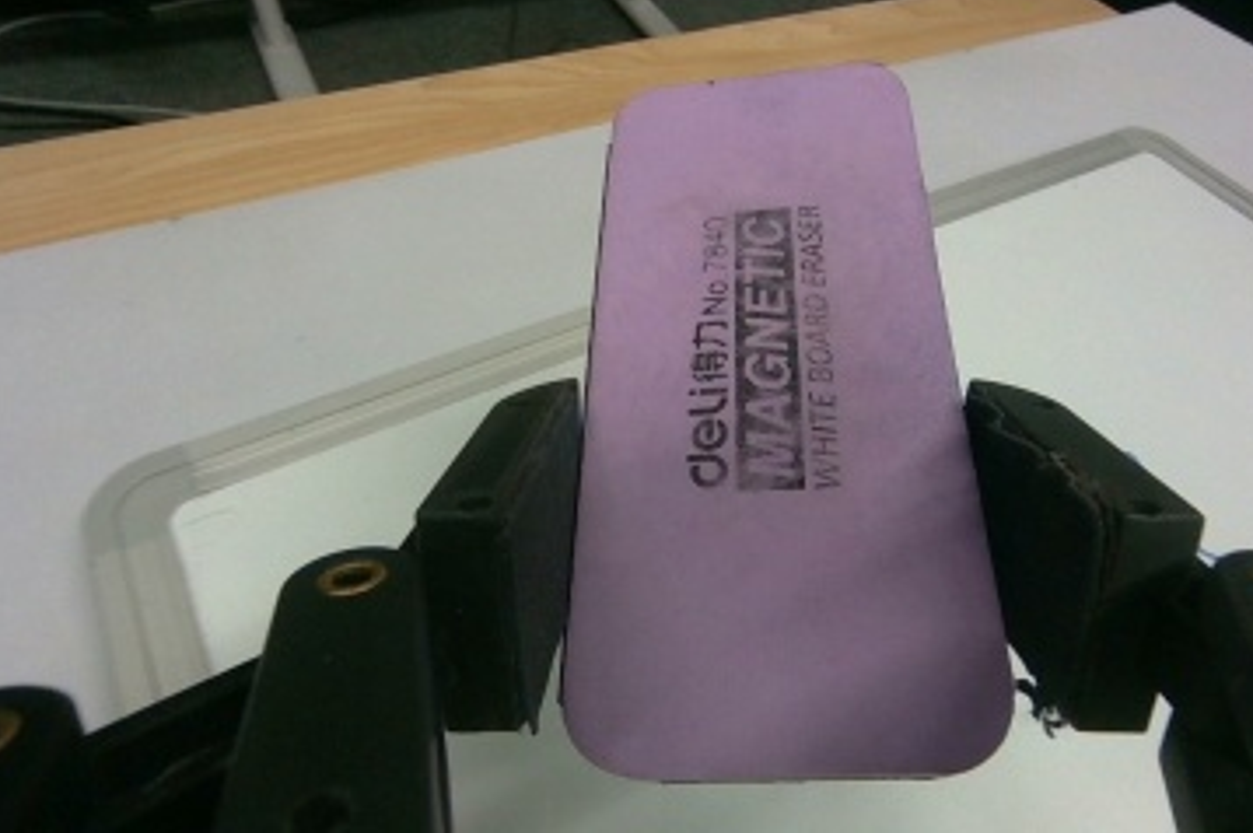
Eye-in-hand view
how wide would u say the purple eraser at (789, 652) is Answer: 1.9 inches.
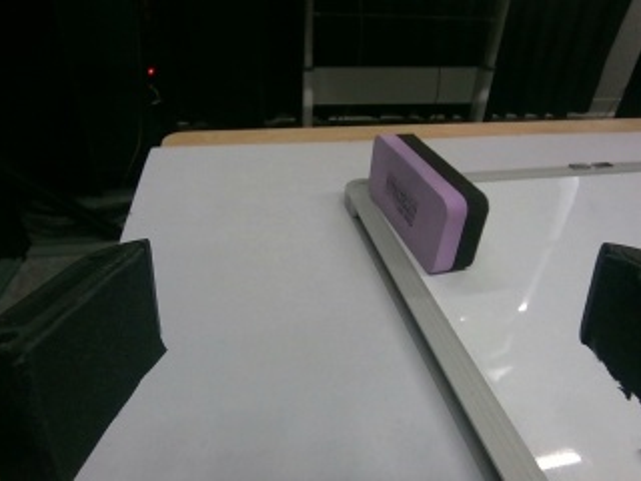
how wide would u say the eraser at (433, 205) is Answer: 2.2 inches.
